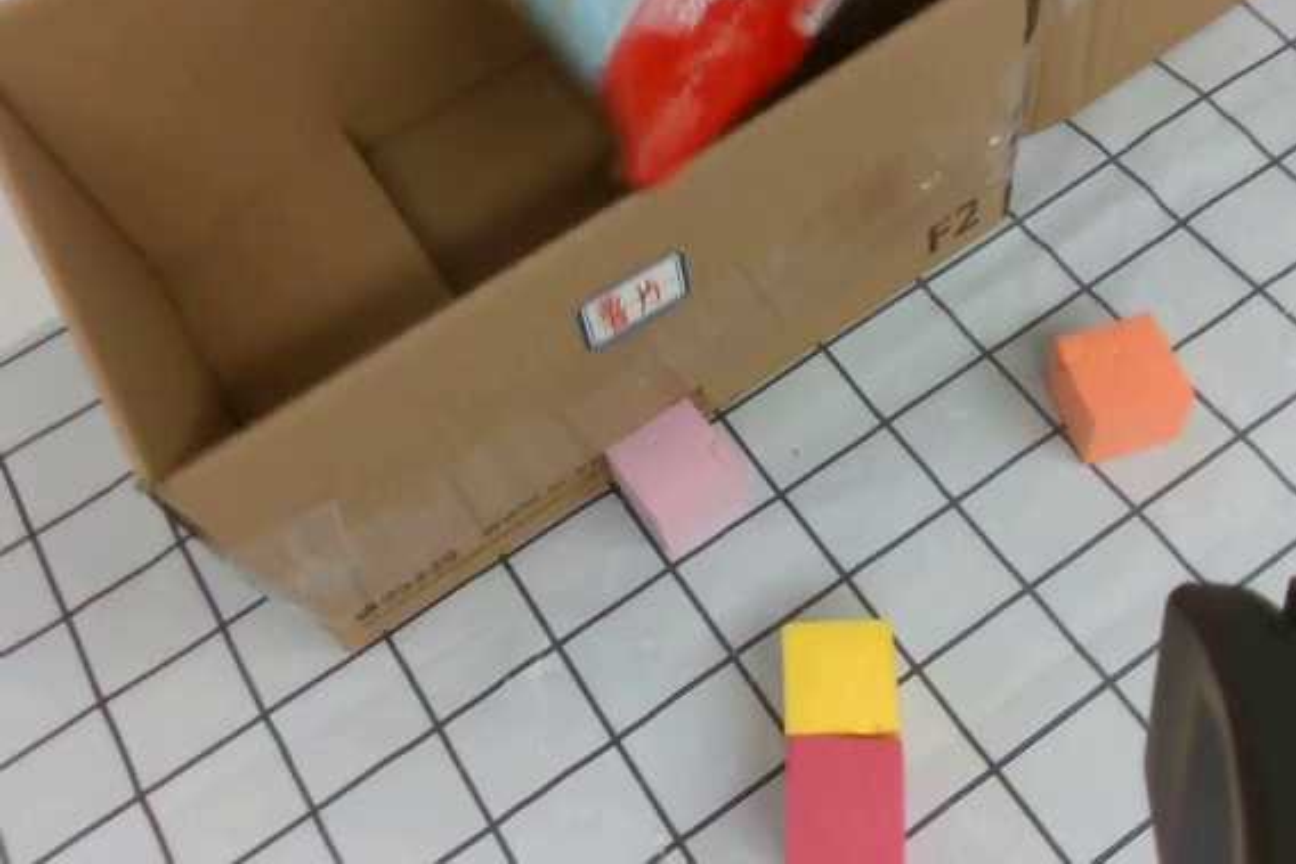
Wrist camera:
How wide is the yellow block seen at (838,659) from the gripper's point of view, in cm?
3.5 cm.

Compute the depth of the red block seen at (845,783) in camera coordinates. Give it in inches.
16.6 in.

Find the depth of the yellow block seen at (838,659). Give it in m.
0.442 m.

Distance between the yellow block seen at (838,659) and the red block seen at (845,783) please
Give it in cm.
3.8 cm.

